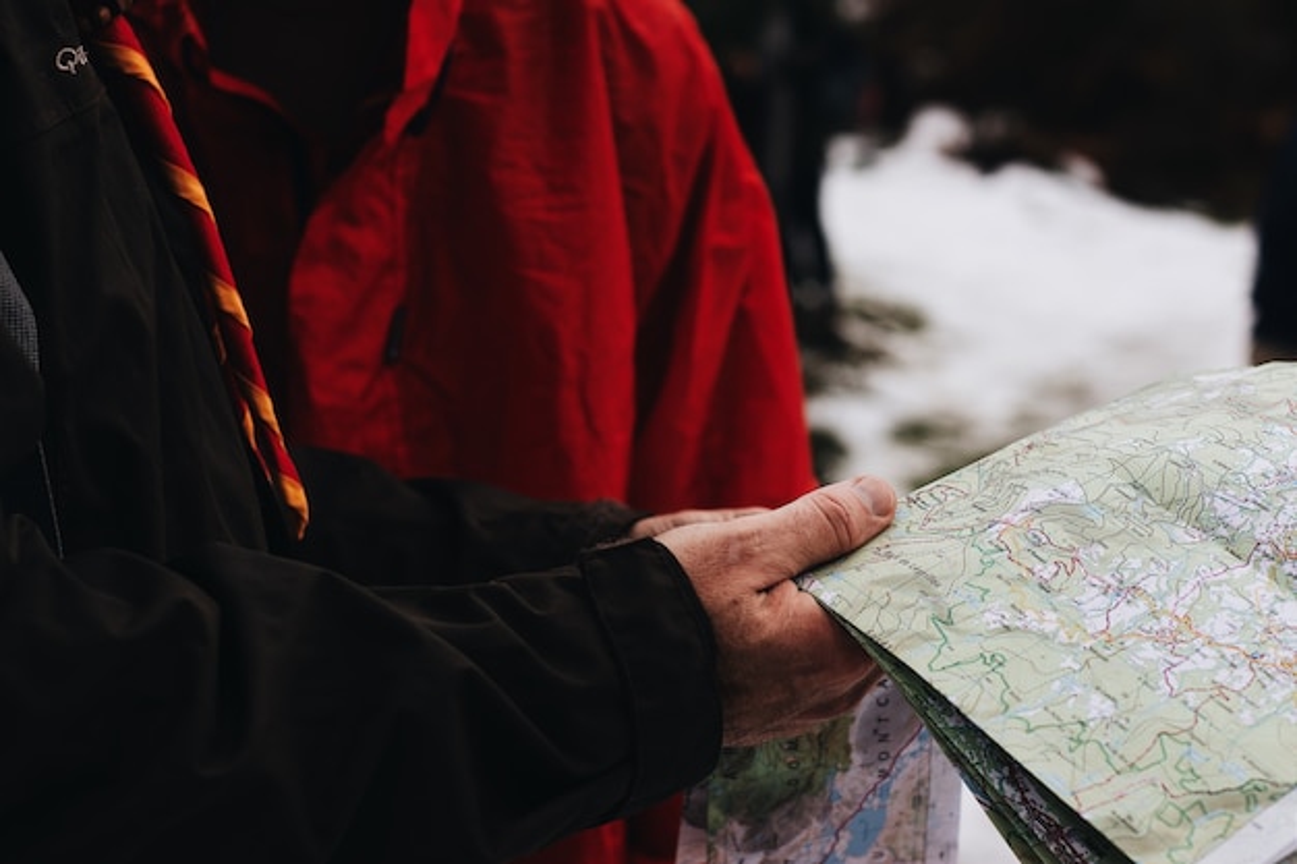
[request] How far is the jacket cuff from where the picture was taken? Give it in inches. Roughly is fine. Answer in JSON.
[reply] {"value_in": 37}
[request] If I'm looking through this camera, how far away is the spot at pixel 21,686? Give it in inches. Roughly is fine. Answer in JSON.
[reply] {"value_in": 33}
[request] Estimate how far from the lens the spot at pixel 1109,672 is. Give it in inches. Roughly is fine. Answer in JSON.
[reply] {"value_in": 37}
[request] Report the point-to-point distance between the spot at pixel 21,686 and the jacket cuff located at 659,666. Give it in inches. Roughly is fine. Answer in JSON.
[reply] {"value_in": 11}
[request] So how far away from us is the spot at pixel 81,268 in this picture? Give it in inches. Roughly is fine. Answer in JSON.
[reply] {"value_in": 36}
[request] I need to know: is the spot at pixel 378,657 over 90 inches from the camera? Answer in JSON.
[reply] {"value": false}
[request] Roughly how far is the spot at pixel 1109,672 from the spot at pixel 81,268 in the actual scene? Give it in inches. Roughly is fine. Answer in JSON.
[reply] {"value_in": 18}
